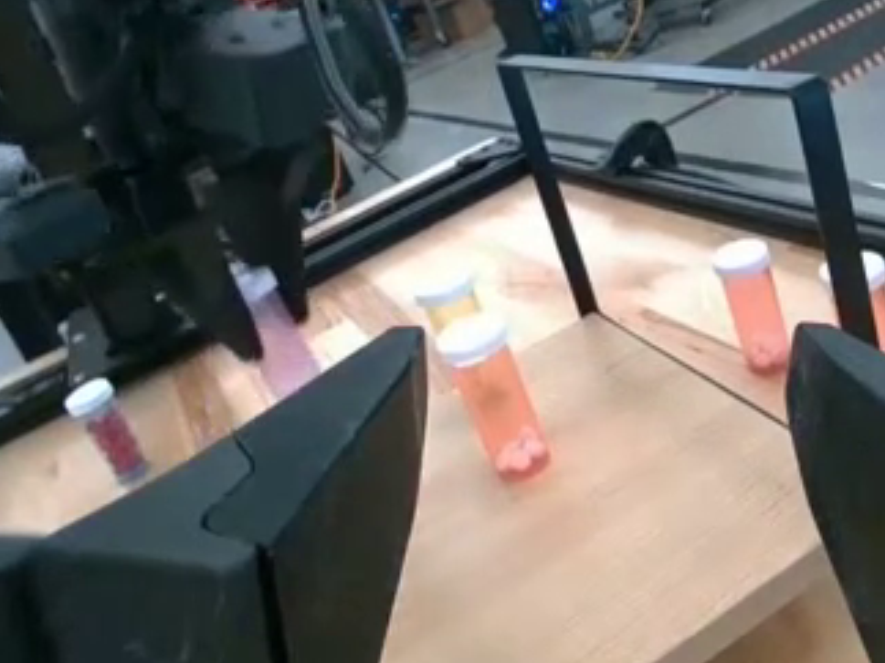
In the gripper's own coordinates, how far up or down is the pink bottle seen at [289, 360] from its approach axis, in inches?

down 5.7 in

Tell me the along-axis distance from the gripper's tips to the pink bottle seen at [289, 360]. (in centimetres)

25.2 cm

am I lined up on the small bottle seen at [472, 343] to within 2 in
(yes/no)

no

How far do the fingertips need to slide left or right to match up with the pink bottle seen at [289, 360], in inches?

left 4.6 in

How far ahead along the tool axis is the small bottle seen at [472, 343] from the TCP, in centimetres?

21.8 cm

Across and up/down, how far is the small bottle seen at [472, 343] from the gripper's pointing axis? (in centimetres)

left 3.3 cm, down 11.8 cm

